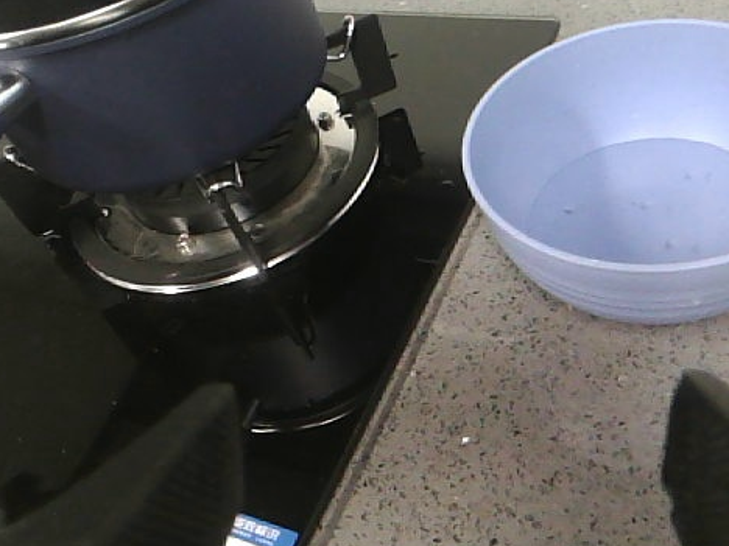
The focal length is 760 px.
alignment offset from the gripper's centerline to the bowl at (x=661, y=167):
9.9cm to the right, then 3.2cm down
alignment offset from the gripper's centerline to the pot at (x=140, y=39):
12.1cm to the left, then 3.4cm up
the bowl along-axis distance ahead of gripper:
25.3cm
